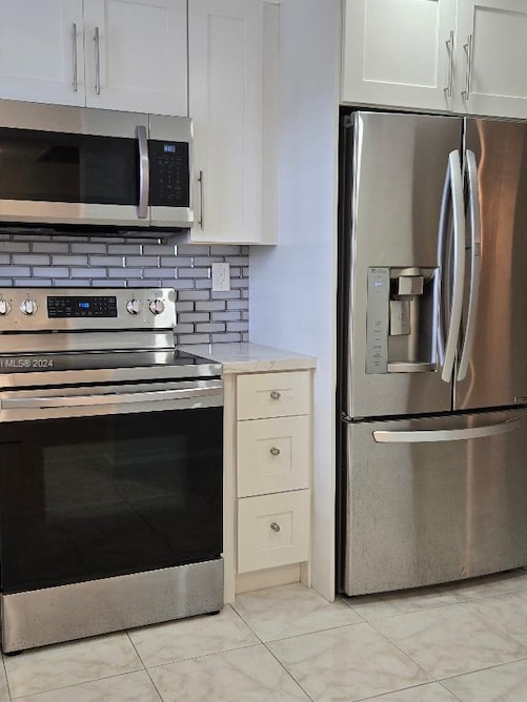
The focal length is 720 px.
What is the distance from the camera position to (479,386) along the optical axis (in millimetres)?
2648

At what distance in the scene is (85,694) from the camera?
2014 mm

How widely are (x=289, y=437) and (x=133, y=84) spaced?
1.39m

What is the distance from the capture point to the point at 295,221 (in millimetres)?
2734

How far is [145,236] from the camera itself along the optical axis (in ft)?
9.53

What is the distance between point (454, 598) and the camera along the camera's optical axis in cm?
265

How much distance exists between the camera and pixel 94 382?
224 cm

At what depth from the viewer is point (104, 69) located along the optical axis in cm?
254

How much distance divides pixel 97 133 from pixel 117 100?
157 millimetres

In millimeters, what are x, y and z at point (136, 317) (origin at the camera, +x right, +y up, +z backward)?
(-501, 130, -2835)

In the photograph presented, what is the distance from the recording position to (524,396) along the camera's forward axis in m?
2.76

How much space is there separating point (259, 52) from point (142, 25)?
1.51ft

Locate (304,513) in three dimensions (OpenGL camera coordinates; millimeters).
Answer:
(153, -607, -2683)

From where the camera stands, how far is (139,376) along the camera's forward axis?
2.30 m

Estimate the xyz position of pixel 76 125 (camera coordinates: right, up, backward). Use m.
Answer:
(-0.64, 0.77, -2.48)

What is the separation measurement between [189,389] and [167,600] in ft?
2.37

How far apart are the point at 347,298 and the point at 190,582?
1.11 m

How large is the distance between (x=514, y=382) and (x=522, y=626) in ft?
2.85
